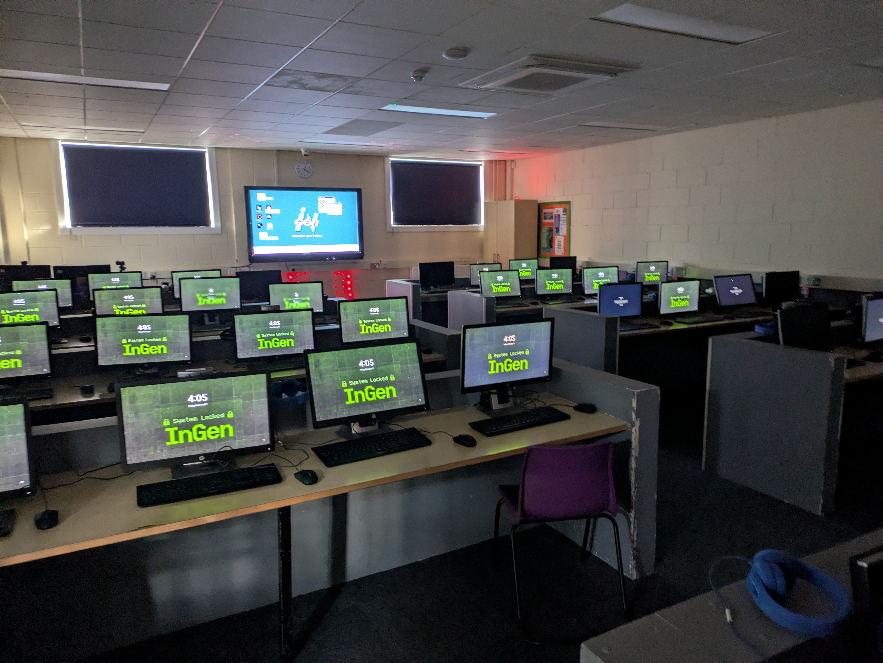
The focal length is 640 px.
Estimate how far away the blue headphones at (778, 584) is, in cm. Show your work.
Edges: (749, 571), (847, 616)
Actual size ≈ 20.2 cm
Apparent size = √((847 - 749)² + (616 - 571)²) = 108 px
Depth = focal length · actual size / apparent size = 640 · 20.2 / 108 = 119.7 cm
